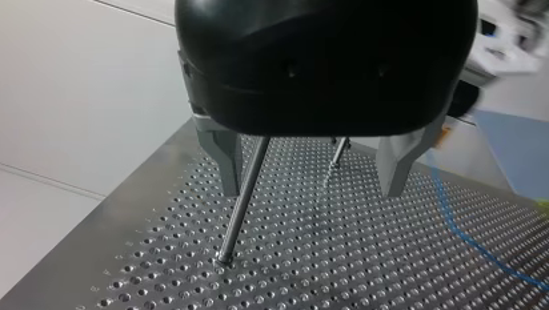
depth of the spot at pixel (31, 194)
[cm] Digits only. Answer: 140.3
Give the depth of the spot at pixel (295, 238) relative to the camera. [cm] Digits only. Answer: 44.4
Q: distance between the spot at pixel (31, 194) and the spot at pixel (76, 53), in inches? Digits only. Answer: 20.2
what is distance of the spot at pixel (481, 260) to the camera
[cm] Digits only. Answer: 52.8
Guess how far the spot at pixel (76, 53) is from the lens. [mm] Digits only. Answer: 1297
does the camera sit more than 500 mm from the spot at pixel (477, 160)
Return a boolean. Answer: true
